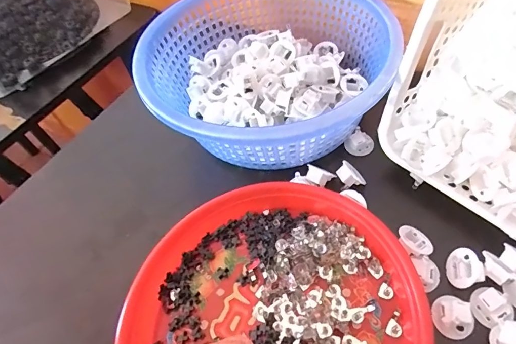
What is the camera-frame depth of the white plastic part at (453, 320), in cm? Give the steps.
Edges: (453, 296), (453, 339)
True span across the line of sight ≈ 3.6 cm
Apparent span = 339 − 296 = 43 px
Focal length ≈ 370 px
Distance = focal length × true span ÷ apparent span = 370 × 3.6 ÷ 43 = 31.0 cm
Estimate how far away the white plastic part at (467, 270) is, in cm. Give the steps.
Edges: (464, 247), (464, 289)
True span across the line of sight ≈ 3.6 cm
Apparent span = 289 − 247 = 42 px
Distance = focal length × true span ÷ apparent span = 370 × 3.6 ÷ 42 = 31.7 cm
